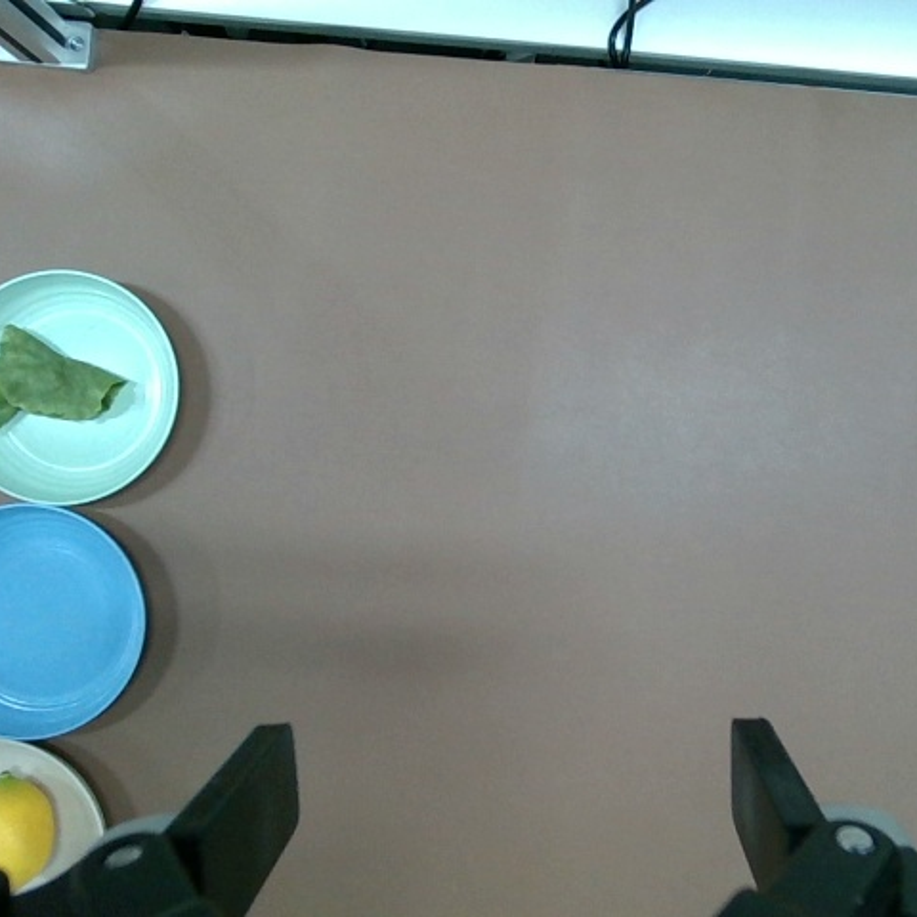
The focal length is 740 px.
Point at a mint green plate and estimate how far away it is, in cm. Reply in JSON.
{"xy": [65, 463], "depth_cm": 63.3}
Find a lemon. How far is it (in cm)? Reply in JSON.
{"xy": [6, 831], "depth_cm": 58.8}
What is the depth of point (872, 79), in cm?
64.6
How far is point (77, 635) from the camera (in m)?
0.632
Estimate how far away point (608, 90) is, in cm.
64.5
